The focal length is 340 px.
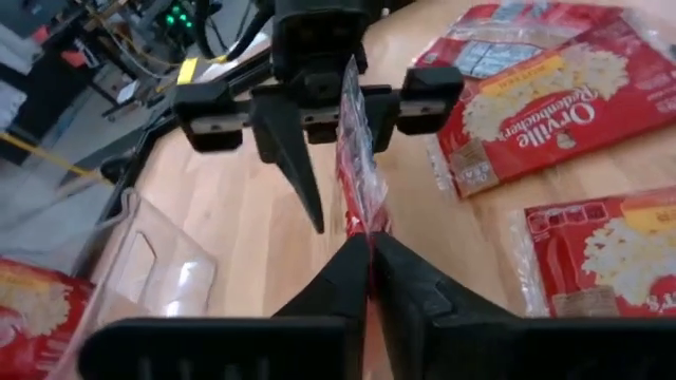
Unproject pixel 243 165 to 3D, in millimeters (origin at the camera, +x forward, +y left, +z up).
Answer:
(445, 126, 37)

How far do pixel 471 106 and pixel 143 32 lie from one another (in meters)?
4.715

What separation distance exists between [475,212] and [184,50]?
4.859 m

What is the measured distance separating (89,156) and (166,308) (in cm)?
414.4

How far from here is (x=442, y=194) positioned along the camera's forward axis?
10.75 inches

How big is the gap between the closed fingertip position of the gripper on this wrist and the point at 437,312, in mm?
51

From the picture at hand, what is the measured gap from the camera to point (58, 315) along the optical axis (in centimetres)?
35.0

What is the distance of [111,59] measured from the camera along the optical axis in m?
3.846

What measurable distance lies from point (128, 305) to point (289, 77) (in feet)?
0.656

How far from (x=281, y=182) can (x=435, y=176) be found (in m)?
0.175

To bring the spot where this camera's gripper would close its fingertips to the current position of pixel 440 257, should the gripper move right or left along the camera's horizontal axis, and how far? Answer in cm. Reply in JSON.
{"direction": "right", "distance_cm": 6.1}

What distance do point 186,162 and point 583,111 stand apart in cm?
50.3

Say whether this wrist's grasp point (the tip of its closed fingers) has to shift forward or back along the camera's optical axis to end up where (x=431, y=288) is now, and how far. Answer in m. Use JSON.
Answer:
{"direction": "back", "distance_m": 0.041}

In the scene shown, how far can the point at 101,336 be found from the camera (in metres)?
0.034

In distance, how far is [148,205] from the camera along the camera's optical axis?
29.1cm

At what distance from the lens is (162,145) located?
24.32 inches

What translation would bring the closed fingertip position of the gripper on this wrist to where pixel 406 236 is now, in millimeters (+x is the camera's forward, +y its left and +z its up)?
(156, -40, -15)

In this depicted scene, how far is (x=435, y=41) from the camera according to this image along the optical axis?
389 mm

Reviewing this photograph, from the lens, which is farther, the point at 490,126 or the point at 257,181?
the point at 257,181

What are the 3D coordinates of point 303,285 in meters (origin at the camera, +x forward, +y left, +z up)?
(0.285, 0.031, -0.077)

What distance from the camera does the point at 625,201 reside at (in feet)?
0.652

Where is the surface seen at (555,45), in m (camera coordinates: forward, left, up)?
(0.281, -0.178, 0.122)

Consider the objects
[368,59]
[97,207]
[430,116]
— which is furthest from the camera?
[97,207]

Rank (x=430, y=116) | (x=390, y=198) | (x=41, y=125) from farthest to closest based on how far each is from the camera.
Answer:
1. (x=41, y=125)
2. (x=390, y=198)
3. (x=430, y=116)

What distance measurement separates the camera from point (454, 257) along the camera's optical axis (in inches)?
9.38

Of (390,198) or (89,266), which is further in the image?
(89,266)
